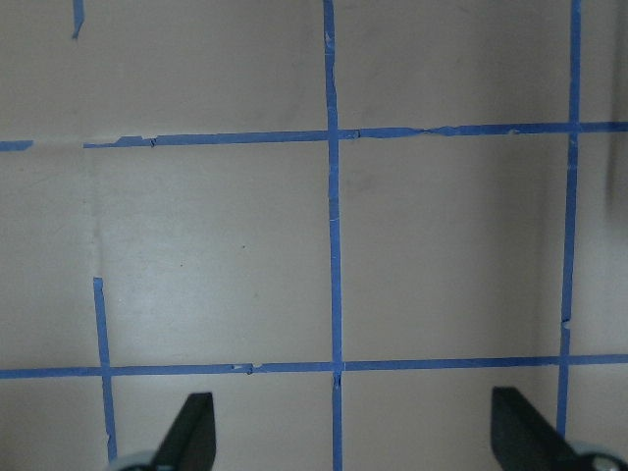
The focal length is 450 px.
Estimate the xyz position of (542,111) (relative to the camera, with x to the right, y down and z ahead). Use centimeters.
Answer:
(22.0, -12.0, 44.8)

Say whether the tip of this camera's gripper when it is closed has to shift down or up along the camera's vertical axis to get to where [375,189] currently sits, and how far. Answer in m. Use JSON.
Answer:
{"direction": "up", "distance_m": 0.103}

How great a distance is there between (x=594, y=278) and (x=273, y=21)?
415 millimetres

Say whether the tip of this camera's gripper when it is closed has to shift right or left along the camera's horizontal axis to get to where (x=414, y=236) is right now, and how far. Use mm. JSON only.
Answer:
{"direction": "right", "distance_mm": 86}

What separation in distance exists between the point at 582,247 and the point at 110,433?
53.7 cm

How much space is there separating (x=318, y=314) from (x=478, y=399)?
0.20 m

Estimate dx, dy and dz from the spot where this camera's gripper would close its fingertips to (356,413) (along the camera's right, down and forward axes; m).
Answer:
(0.029, 0.135, 0.327)

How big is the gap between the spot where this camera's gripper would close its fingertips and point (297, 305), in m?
0.32

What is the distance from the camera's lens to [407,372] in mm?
481

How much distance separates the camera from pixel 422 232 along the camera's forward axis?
463 mm

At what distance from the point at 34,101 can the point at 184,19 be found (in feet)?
0.56

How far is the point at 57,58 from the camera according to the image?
44.4 centimetres

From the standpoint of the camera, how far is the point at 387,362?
18.89 inches

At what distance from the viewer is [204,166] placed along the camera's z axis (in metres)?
0.46

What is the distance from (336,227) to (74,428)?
35.9 cm

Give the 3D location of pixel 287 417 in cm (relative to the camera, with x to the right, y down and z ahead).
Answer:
(-3.4, 19.9, 48.8)

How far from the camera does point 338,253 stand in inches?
18.37

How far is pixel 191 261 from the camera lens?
0.47 m

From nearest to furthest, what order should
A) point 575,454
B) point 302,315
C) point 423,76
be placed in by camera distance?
point 575,454
point 423,76
point 302,315

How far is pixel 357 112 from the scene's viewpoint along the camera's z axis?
17.70 inches

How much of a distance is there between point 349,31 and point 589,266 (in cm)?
33.9

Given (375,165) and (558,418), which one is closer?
(375,165)

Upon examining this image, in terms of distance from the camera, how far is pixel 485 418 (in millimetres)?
487

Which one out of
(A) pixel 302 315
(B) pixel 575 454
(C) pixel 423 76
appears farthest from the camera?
(A) pixel 302 315

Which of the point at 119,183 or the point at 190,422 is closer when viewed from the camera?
the point at 190,422

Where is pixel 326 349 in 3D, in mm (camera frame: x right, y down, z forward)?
(7, 124, 479)

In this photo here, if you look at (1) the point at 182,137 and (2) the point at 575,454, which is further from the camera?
(1) the point at 182,137
